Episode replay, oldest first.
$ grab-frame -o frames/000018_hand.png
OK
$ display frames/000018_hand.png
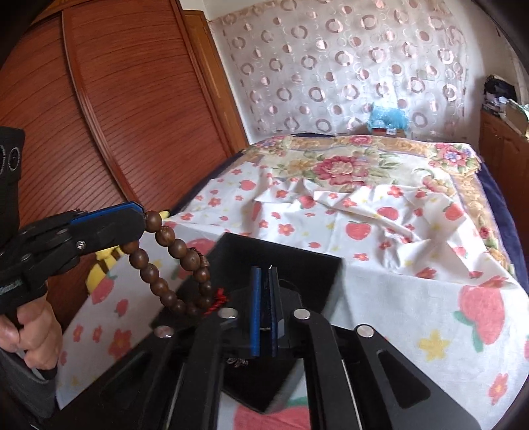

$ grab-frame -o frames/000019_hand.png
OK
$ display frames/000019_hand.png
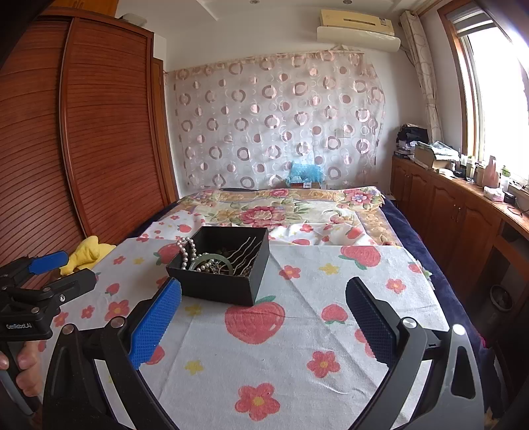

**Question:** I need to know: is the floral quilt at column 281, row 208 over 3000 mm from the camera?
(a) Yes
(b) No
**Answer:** b

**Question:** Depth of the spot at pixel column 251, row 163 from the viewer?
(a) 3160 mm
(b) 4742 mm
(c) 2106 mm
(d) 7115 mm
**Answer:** c

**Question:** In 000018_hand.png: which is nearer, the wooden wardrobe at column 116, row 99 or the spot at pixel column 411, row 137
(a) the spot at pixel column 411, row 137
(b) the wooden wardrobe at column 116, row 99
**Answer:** b

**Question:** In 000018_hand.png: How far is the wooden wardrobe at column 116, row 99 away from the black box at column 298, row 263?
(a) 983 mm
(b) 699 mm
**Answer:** a

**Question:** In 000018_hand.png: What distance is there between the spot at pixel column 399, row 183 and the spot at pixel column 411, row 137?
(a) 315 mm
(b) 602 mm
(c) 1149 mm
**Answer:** c

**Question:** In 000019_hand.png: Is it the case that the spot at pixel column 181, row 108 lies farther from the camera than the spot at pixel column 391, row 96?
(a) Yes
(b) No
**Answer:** a

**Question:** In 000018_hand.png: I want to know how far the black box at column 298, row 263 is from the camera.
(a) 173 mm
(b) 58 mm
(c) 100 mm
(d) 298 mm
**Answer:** a

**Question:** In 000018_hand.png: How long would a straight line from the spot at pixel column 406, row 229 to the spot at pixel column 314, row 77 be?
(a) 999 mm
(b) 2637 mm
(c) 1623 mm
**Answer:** c

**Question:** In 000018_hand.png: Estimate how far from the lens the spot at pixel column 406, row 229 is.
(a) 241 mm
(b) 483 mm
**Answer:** b

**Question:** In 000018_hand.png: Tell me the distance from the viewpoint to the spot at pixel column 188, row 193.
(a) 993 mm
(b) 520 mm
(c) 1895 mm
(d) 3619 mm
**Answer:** a

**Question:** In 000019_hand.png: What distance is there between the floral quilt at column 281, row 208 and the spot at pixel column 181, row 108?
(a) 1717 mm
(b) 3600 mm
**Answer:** a

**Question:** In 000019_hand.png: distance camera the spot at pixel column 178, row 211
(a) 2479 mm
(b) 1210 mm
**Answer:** b

